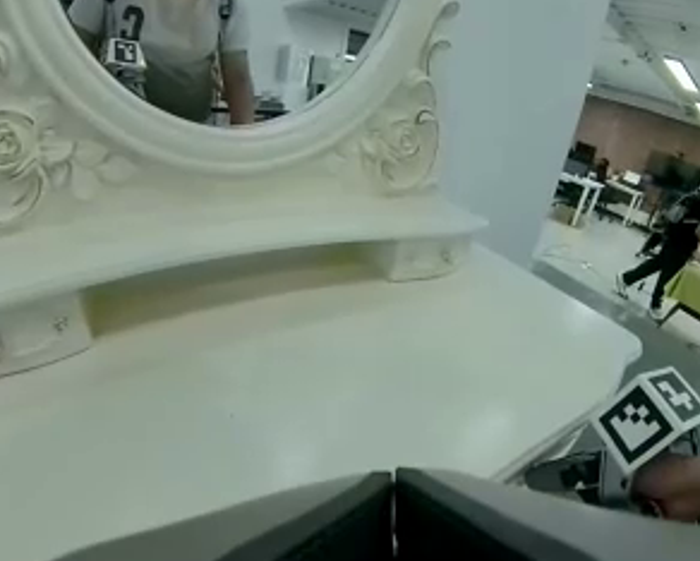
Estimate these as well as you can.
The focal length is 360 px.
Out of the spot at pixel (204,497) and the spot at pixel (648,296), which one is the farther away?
spot at pixel (648,296)
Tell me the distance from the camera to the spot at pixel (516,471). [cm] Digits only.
27.7
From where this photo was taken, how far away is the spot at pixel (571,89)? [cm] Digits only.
76.5
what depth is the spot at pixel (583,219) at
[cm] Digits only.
468.7
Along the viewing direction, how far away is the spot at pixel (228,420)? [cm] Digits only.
28.8
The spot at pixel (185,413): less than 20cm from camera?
Nope
